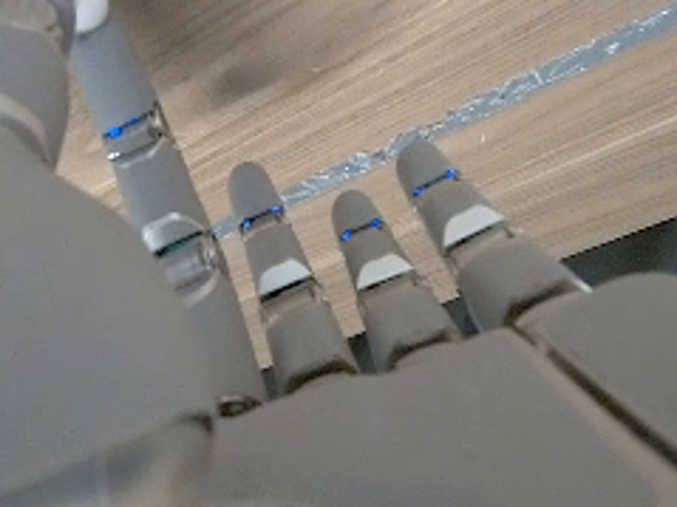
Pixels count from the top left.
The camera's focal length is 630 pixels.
Is the spot at [369, 162] farther from the camera than the spot at [457, 21], or is it the other way around? Return JSON.
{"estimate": "spot at [369, 162]"}
Distance from the spot at [457, 21] to the spot at [488, 145] in inches? Return JSON.
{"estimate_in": 4.0}
When you look at this photo, can you tell me which of the two, the spot at [593, 43] or the spot at [304, 208], is positioned farther away from the camera that took it? Return JSON.
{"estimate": "spot at [304, 208]"}
Tell me how far it is between the spot at [304, 208] and the spot at [383, 72]. Report lengths in inches. Return JSON.
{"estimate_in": 3.7}
How much distance separates the camera from the spot at [584, 66] in inches? Return JSON.
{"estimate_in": 11.5}
Is the spot at [488, 145] out past 31 inches from the camera? Return JSON.
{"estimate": false}
How long would a straight line from the spot at [369, 162] to the spot at [584, 66] be in inches? Return JSON.
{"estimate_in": 3.8}
